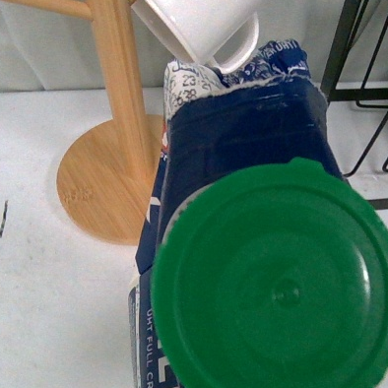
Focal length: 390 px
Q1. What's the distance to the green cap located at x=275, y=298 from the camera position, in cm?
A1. Somewhere near 5.6 cm.

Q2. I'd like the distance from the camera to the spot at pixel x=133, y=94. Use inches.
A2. Maybe 9.3 in.

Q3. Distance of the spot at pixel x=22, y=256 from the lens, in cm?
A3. Roughly 27.5 cm from the viewpoint.

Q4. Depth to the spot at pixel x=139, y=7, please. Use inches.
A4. Roughly 8.4 in.

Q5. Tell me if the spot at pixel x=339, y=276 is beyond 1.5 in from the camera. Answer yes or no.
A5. yes

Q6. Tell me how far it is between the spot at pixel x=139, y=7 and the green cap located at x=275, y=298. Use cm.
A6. Estimated: 19.9 cm.

